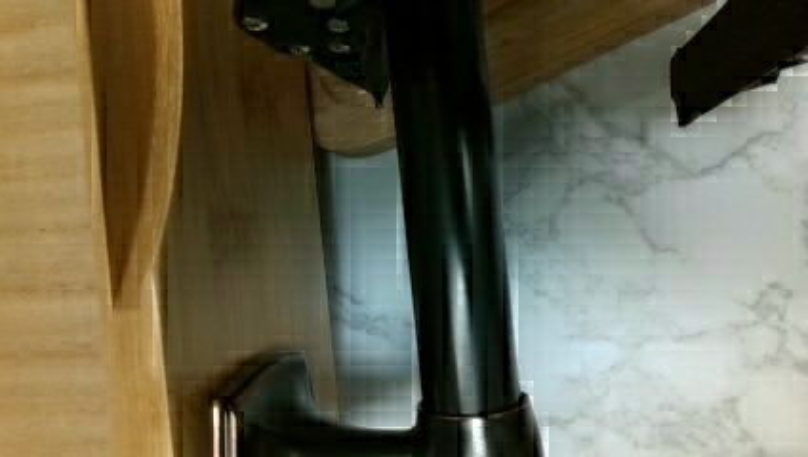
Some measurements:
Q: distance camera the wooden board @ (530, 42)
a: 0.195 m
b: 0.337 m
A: a
